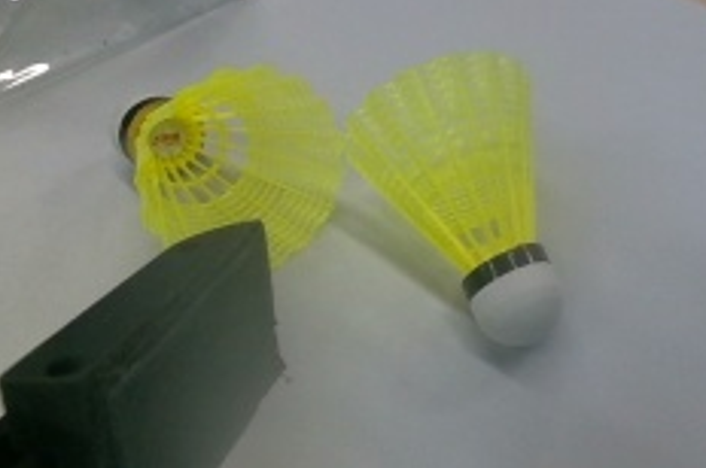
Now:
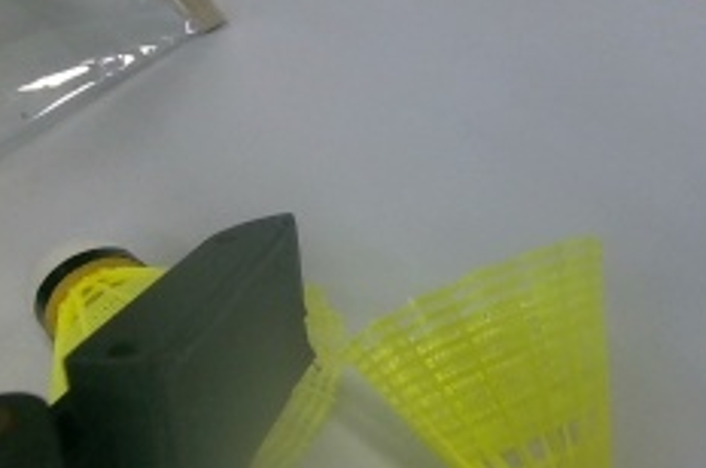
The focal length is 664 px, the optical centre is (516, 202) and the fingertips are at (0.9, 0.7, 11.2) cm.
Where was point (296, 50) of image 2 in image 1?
[317, 7]
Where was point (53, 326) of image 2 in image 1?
[132, 152]
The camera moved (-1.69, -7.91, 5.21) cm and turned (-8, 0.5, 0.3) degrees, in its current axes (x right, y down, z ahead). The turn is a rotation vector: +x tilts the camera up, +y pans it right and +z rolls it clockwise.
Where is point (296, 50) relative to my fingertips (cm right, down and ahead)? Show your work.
Same point in image 1: (317, 7)
Lens distortion: small
Corrected for the turn = (317, 7) rotated by (8, -0.5, -0.3) degrees = (299, -98)
Parallax in y = -98 - 50 = -148 px
Pixels from centre = -98 - 202 = -300 px
Depth = (focal length × move down - pixels from centre × move ahead) / parallax = (664 × (-7.91) - (-300) × 5.21) / (-148) = (-5252.24 - (-1563)) / (-148) = -3689.24 / (-148) = 24.9 cm
Right of the camera = (x - centre x) × depth / focal length = (296 - 516) × 24.9 / 664 = -8.2 cm
Down from the camera = (y - centre y) × depth / focal length = (50 - 202) × 24.9 / 664 = -5.7 cm
From the fingertips = (right, down, depth) - fingertips = (-8.2, -5.7, 24.9) - (0.9, 0.7, 11.2) = (-9.1, -6.4, 13.7) cm
If I closed now, would that point be between the fingertips? no
